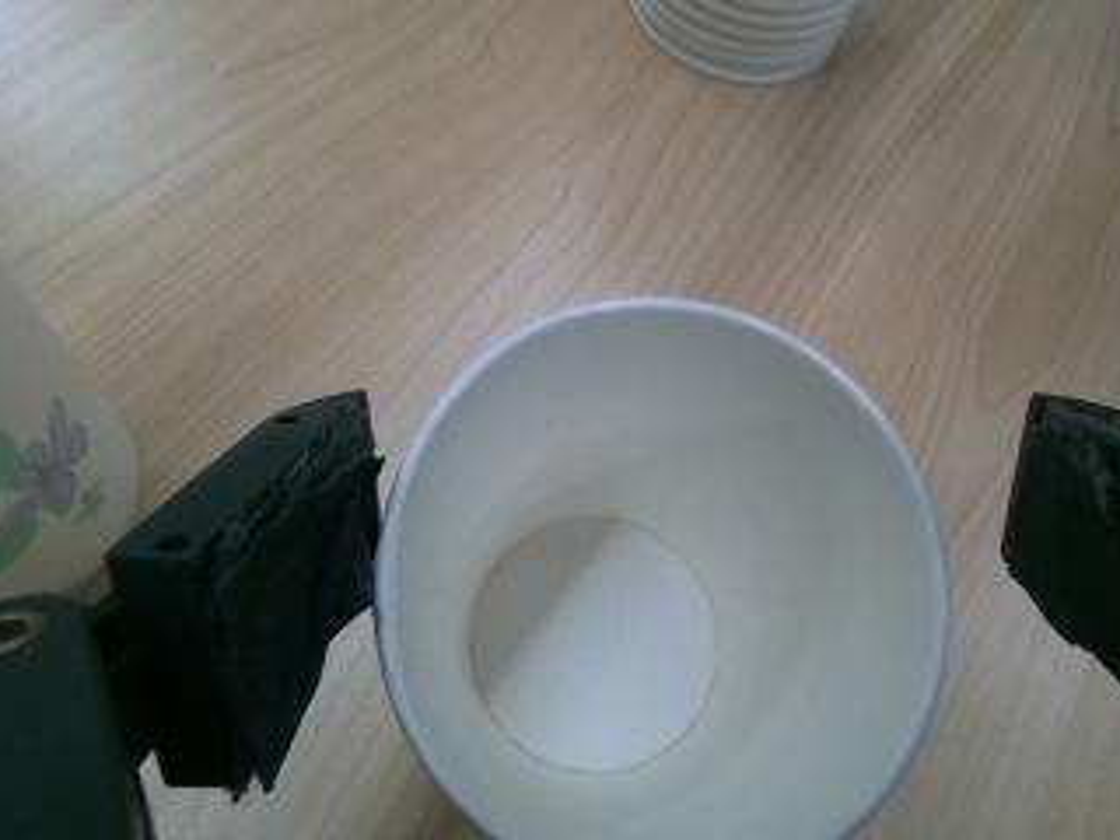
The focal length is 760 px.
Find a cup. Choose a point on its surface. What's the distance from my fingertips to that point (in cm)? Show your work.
Where the fingertips would meet: at (680, 471), depth: about 11.4 cm
Cup: at (663, 603), depth: about 13.4 cm
Ahead = object depth - fingertip depth = 13.4 - 11.4 = 2.0 cm
Right of the fingertips: about -0.1 cm
Down from the fingertips: about 2.5 cm
Total distance = sqrt(ahead^2 + right^2 + down^2) = sqrt(2.0^2 + (-0.1)^2 + 2.5^2) = 3.2 cm
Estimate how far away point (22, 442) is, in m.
0.114
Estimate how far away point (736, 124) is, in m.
0.231
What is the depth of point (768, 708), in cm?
10.3
